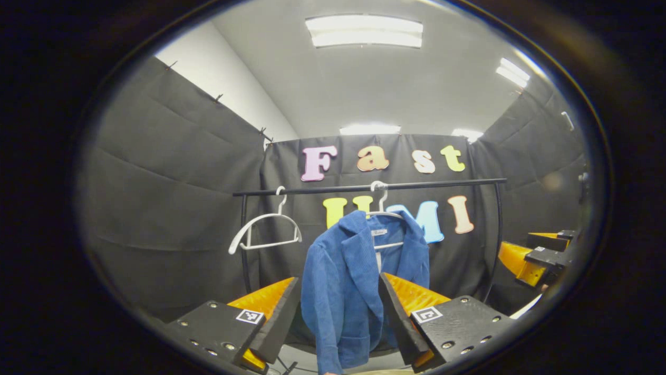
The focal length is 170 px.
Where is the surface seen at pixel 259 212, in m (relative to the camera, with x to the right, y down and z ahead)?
(-0.571, 0.216, 1.204)

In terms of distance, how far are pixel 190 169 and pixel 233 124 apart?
0.612m

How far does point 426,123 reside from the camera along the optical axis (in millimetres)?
2498

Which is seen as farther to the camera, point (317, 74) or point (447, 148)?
point (317, 74)

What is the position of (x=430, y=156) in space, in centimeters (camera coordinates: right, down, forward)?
(68.4, -24.8, 103.4)

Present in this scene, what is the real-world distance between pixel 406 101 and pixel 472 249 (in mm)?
2451

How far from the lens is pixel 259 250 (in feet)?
3.443

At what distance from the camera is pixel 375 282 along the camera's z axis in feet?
1.009

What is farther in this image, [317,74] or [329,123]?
[329,123]

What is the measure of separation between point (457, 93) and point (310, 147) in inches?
93.86

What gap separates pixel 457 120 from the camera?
217.5 cm

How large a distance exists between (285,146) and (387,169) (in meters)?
0.920

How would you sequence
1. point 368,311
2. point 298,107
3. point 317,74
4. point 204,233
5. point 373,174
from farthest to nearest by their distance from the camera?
point 298,107 > point 317,74 > point 373,174 > point 204,233 > point 368,311

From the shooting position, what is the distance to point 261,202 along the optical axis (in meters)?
1.216

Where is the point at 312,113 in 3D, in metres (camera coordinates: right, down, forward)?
(-0.357, -1.502, 2.722)

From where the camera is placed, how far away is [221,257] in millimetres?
809

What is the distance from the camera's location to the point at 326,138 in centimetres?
141.4

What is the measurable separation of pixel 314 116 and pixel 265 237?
2544mm

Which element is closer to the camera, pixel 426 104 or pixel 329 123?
pixel 426 104

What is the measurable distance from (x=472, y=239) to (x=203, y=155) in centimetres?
179.4

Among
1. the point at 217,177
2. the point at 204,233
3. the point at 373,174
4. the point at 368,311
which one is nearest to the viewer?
the point at 368,311

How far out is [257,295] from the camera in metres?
0.095

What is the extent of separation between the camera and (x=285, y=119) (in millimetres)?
2630
